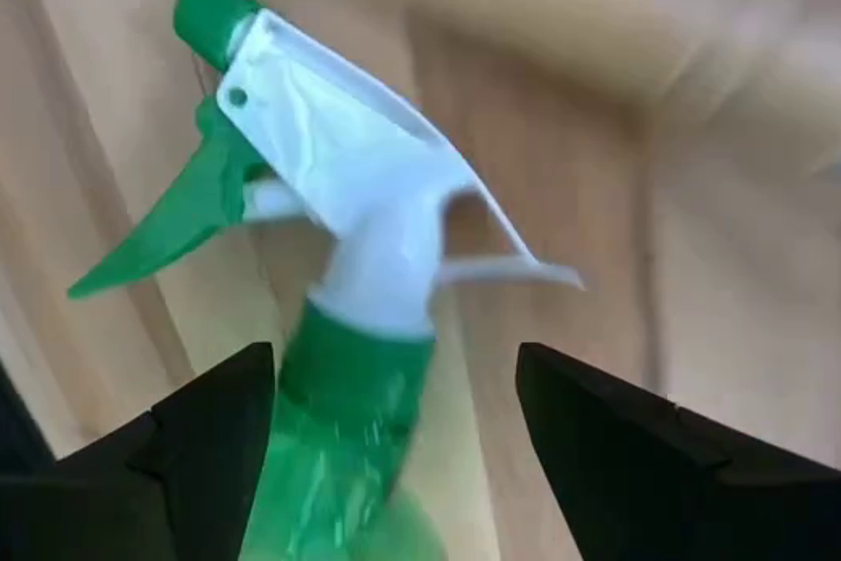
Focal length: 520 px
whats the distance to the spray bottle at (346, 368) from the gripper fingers 0.013 m.
